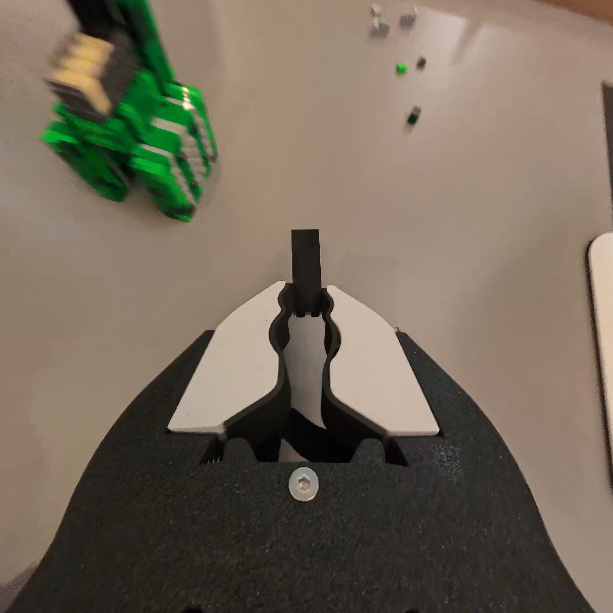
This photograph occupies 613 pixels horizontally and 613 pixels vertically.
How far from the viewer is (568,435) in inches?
7.34

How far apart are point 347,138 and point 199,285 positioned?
0.577 ft

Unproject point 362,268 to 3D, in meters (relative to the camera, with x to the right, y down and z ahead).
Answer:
(0.043, -0.029, 0.197)

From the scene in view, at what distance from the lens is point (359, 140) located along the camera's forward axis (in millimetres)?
223

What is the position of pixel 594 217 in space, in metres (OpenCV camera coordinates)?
(0.261, -0.081, 0.233)

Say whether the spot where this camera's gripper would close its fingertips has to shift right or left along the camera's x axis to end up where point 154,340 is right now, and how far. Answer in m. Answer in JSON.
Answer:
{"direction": "left", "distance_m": 0.100}

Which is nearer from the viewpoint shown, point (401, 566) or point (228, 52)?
point (401, 566)

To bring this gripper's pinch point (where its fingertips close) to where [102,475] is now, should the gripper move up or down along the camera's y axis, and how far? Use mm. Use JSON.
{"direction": "down", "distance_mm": 45}

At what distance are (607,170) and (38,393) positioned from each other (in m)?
0.49

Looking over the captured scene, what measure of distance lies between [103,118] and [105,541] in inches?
6.57

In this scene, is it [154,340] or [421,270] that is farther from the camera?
[421,270]

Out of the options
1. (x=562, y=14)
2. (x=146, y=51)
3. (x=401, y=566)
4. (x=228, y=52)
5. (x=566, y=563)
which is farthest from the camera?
(x=562, y=14)

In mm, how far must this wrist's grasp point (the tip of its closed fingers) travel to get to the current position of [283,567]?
115

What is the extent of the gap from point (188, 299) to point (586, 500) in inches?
12.10

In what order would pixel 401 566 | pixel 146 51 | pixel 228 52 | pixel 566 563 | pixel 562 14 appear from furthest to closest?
pixel 562 14, pixel 228 52, pixel 566 563, pixel 146 51, pixel 401 566

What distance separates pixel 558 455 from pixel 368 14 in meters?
0.42

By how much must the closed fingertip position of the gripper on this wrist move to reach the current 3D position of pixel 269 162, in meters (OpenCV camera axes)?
(-0.030, -0.107, 0.065)

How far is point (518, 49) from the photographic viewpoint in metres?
0.27

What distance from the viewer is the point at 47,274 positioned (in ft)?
0.56

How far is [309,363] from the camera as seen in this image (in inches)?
6.97

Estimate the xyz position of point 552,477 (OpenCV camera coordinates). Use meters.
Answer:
(0.171, 0.118, 0.178)

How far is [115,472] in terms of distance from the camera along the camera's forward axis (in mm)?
54

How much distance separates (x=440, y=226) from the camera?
8.39 inches

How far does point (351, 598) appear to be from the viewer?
37mm

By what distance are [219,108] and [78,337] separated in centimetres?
20.5

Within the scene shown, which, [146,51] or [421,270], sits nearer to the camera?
[146,51]

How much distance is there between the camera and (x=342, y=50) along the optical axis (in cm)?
24.3
